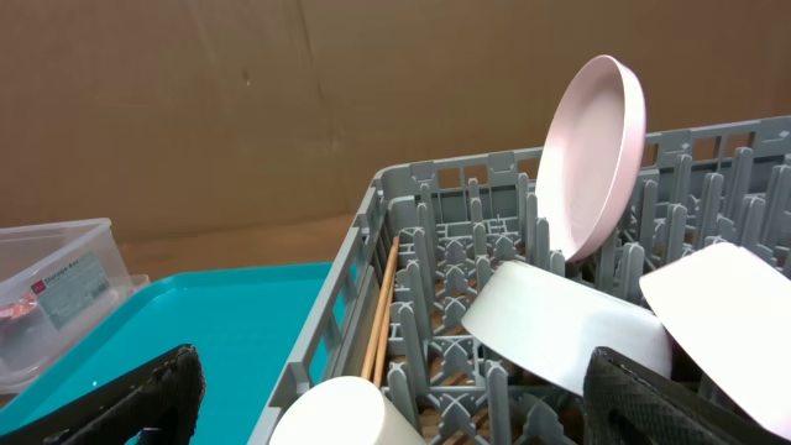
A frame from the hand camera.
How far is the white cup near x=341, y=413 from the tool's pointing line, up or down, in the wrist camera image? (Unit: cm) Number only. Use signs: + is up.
-7.6
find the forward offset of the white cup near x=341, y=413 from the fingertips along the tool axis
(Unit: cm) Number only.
5.0
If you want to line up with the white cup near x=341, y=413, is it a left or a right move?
left
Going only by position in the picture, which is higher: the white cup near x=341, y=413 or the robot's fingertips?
the robot's fingertips
